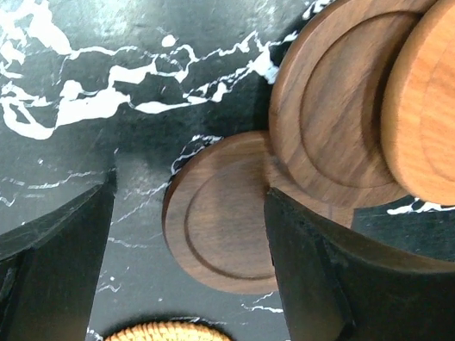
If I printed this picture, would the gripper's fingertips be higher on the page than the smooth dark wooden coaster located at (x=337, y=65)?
No
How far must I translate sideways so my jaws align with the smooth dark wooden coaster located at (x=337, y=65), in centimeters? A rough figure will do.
Right by 6cm
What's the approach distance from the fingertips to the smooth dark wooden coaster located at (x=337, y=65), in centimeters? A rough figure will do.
2cm
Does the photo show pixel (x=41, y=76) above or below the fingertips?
Above
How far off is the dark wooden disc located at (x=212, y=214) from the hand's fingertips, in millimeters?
16mm
